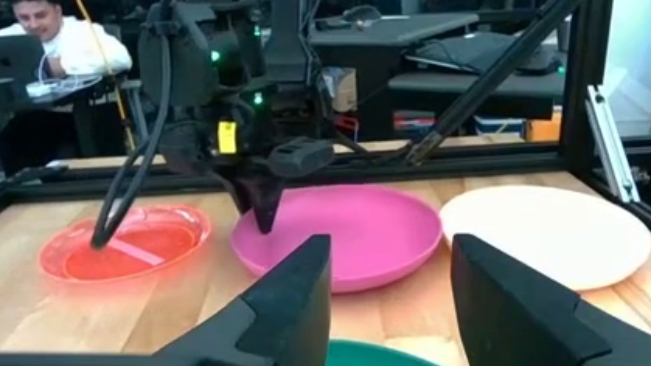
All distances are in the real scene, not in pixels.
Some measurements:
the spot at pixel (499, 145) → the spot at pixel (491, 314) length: 65 centimeters
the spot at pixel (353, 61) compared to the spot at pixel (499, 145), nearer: the spot at pixel (499, 145)
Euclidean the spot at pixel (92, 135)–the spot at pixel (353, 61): 151 centimeters
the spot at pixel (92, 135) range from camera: 209 centimeters
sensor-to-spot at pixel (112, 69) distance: 221 centimeters
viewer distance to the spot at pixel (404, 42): 96 centimeters
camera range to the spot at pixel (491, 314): 8 centimeters
